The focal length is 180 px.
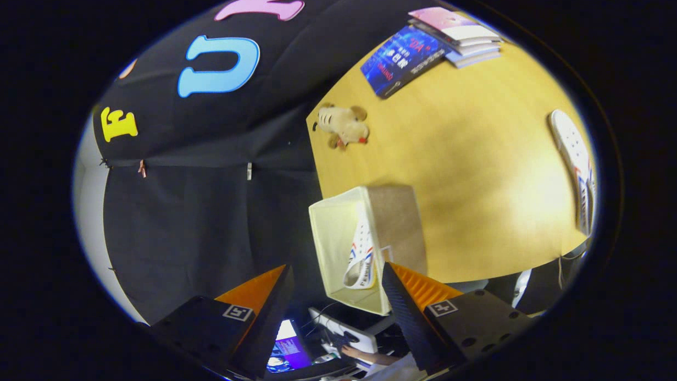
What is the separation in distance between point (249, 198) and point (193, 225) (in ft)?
1.26

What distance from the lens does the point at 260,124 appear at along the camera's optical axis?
0.83m

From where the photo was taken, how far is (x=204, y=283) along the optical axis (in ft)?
2.02

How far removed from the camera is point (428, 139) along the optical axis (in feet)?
1.16

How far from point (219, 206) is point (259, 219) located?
244 millimetres

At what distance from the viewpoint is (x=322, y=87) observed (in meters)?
0.68

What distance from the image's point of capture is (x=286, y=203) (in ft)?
3.28

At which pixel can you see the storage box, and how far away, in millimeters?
[333,233], 439 millimeters

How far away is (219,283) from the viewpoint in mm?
662

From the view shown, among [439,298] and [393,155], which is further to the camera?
[393,155]

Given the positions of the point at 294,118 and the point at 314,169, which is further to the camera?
the point at 314,169

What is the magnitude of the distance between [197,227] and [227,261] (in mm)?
264

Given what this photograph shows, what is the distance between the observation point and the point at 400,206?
12.56 inches

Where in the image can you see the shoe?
(575, 162)

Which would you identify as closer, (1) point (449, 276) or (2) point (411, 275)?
(2) point (411, 275)

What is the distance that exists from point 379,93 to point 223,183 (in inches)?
36.30

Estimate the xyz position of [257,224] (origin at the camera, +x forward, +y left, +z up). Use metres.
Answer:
(0.885, 0.436, -0.203)

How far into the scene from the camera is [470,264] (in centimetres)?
27.1

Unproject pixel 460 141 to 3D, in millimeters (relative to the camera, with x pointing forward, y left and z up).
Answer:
(294, -247, 117)

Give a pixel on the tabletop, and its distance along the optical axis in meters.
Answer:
(476,173), 0.272 meters
